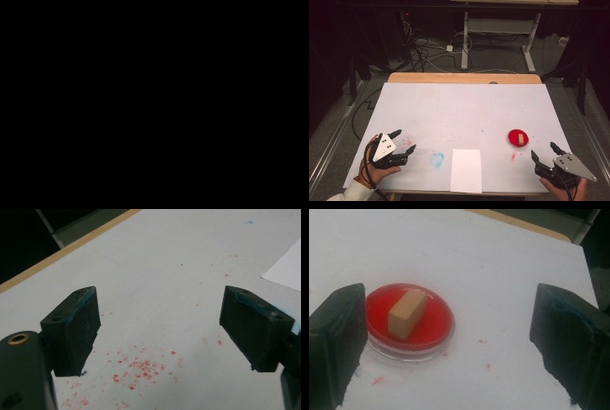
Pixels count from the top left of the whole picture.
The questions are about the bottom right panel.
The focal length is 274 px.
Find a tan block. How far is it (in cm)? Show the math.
Position in the image: (406, 311)
Edges: (393, 333), (421, 290)
Size in the image = sqrt((421 - 393)^2 + (333 - 290)^2) = 51 px
Physical size: about 4.0 cm
Distance = focal length * physical size / size in the image = 274 * 4.0 / 51 = 21.5 cm
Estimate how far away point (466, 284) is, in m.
0.302
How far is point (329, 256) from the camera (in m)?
0.290
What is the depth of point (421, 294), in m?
0.214
